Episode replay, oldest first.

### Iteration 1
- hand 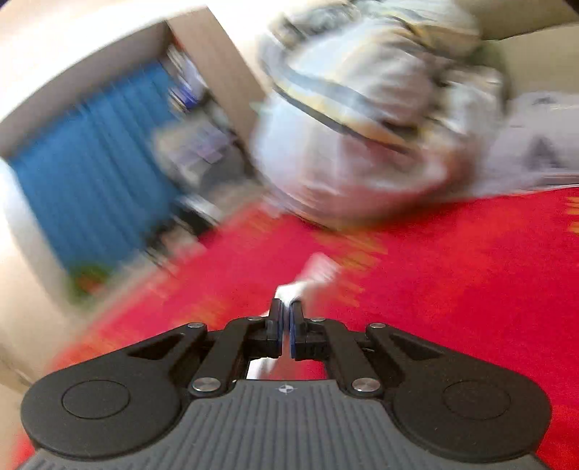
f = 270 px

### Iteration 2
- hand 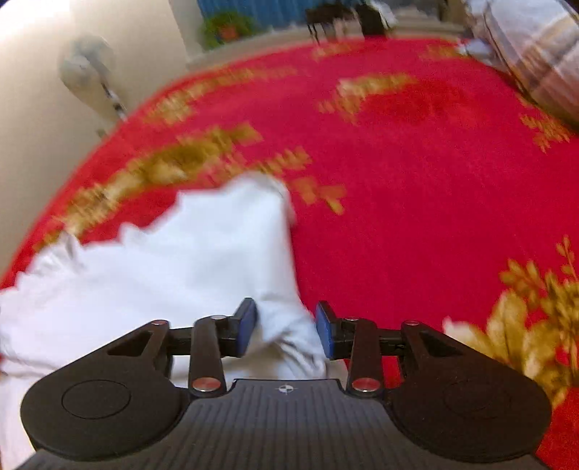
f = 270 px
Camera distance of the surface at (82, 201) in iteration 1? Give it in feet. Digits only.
6.3
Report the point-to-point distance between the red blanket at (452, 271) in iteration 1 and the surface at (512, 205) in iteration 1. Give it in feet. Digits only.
0.6
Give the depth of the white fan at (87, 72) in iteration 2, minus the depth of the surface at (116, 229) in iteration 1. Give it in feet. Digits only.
-3.1
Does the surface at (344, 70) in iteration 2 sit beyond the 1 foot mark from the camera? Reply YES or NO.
YES
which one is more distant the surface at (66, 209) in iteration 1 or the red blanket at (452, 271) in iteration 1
surface at (66, 209) in iteration 1
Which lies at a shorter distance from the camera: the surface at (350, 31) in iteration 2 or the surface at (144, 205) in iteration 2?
surface at (144, 205) in iteration 2
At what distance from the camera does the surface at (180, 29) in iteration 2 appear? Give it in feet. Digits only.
4.4
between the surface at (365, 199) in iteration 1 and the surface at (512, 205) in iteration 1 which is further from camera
surface at (365, 199) in iteration 1
